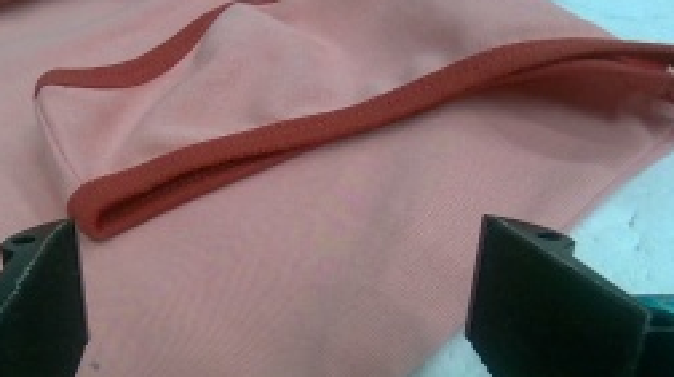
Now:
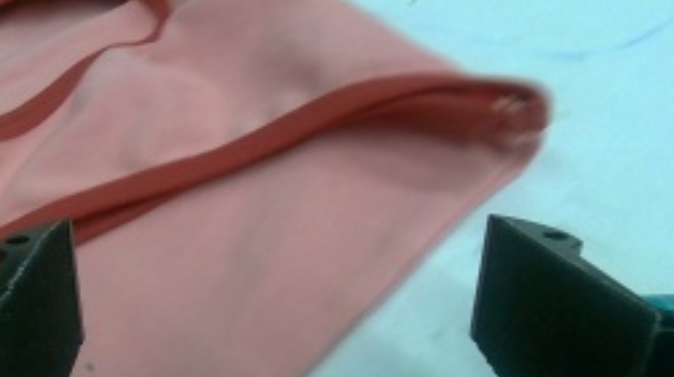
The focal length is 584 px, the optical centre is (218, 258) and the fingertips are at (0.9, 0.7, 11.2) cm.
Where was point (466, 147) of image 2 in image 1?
[616, 119]
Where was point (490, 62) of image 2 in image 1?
[640, 35]
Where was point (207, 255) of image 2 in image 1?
[346, 209]
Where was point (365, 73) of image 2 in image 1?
[512, 37]
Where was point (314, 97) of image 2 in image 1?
[456, 59]
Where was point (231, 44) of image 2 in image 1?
[361, 5]
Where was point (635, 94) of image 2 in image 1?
out of view
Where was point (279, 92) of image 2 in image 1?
[417, 53]
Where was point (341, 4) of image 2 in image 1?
out of view
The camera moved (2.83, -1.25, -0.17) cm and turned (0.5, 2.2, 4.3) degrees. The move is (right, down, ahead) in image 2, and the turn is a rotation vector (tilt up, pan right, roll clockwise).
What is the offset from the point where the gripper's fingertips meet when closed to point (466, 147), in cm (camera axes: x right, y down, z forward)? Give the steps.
Match in image 1: (616, 119)
Lens distortion: small
Without the rotation = (616, 119) rotated by (-0.5, -2.2, -4.3) degrees = (572, 100)
Shift in x = 572 - 466 = 106 px
Pixels from centre = 572 - 218 = 354 px
Depth = (focal length × move right - pixels from centre × move ahead) / shift = (584 × 2.83 - 354 × (-0.17)) / 106 = (1652.72 - (-60.18)) / 106 = 1712.9 / 106 = 16.2 cm
Right of the camera = (x - centre x) × depth / focal length = (466 - 218) × 16.2 / 584 = 6.9 cm
Down from the camera = (y - centre y) × depth / focal length = (147 - 258) × 16.2 / 584 = -3.1 cm
Offset = (right, down, depth) - fingertips = (6.9, -3.1, 16.2) - (0.9, 0.7, 11.2) = (6.0, -3.8, 5.0) cm
Between the fingers? no
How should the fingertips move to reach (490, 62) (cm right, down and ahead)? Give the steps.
Match in image 1: (640, 35)
Lens distortion: small
Without the rotation = (640, 35) rotated by (-0.5, -2.2, -4.3) degrees = (588, 17)
Shift in x = 588 - 490 = 98 px
Pixels from centre = 588 - 218 = 370 px
Depth = (focal length × move right - pixels from centre × move ahead) / shift = (584 × 2.83 - 370 × (-0.17)) / 98 = (1652.72 - (-62.9)) / 98 = 1715.62 / 98 = 17.5 cm
Right of the camera = (x - centre x) × depth / focal length = (490 - 218) × 17.5 / 584 = 8.2 cm
Down from the camera = (y - centre y) × depth / focal length = (62 - 258) × 17.5 / 584 = -5.9 cm
Offset = (right, down, depth) - fingertips = (8.2, -5.9, 17.5) - (0.9, 0.7, 11.2) = (7.3, -6.6, 6.3) cm
Between the fingers? no
